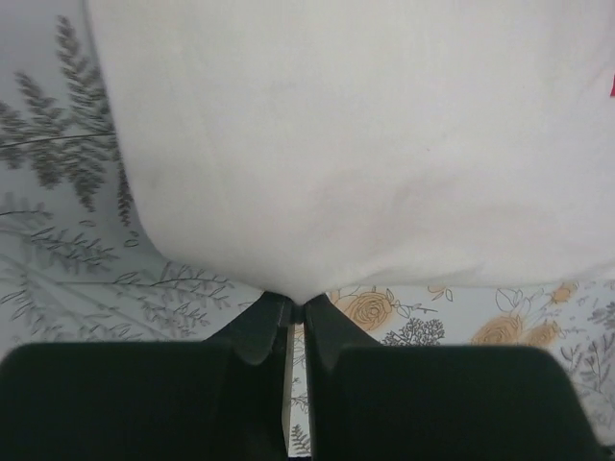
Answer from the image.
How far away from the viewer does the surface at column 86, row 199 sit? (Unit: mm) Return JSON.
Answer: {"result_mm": 134}
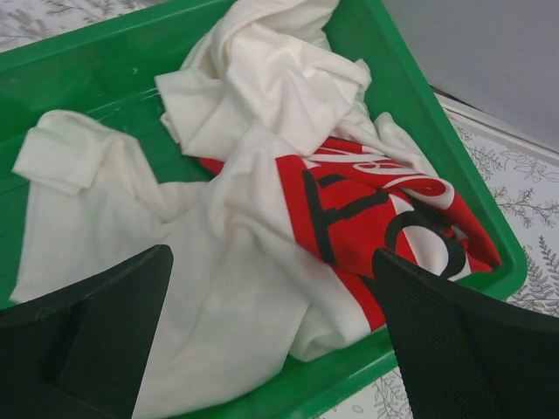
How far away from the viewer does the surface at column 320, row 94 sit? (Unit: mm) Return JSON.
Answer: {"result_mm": 221}
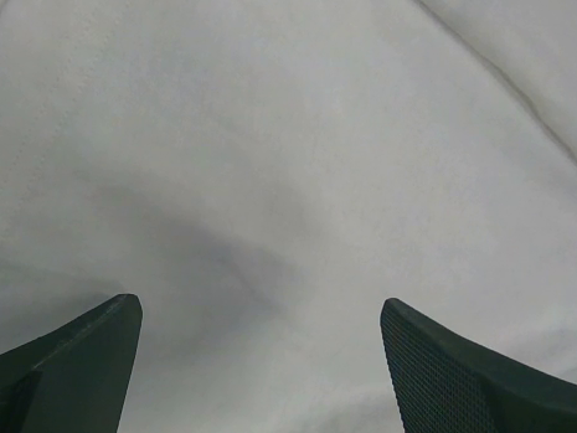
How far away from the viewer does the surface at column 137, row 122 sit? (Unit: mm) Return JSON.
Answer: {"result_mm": 147}
